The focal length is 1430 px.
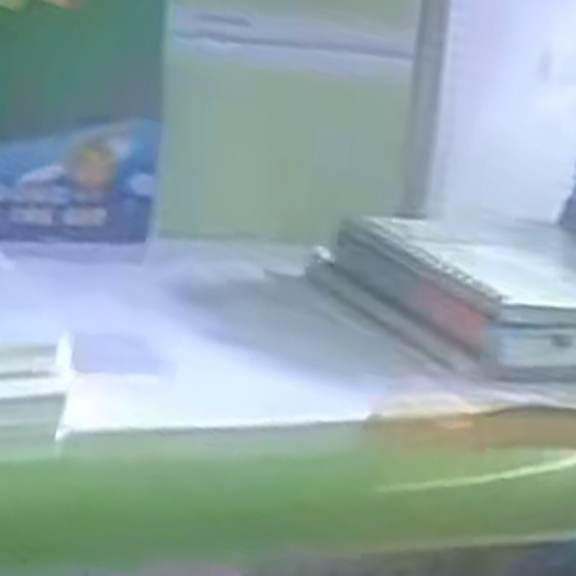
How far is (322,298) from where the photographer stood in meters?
0.612

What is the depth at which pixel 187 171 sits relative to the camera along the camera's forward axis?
29.23 inches

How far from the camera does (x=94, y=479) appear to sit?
0.411 metres

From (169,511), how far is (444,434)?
0.341 ft

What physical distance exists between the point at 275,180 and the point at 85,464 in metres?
0.368

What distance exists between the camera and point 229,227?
763 millimetres

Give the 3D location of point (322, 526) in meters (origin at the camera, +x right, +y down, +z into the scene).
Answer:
(0.011, 0.075, 0.444)

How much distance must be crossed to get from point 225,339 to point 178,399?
0.067 m

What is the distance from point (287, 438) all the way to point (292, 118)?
342mm

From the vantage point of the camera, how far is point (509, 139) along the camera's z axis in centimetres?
82.9

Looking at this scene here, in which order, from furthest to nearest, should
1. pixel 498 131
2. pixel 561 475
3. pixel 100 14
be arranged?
pixel 498 131
pixel 100 14
pixel 561 475

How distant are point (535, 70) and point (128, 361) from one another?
1.377 ft

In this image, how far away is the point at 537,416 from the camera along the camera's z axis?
0.491m

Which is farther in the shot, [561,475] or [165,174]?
[165,174]

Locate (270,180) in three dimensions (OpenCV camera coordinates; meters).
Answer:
(-0.010, -0.056, 0.758)

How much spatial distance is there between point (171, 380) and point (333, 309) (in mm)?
128

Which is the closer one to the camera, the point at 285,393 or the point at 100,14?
the point at 285,393

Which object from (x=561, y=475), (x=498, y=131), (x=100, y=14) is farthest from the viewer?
(x=498, y=131)

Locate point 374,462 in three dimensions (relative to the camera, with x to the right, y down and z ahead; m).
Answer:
(0.028, 0.056, 0.458)

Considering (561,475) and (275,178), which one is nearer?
(561,475)

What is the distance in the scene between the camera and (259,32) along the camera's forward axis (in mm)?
758

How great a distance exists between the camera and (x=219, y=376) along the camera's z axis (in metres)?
0.502

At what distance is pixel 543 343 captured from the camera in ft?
1.750
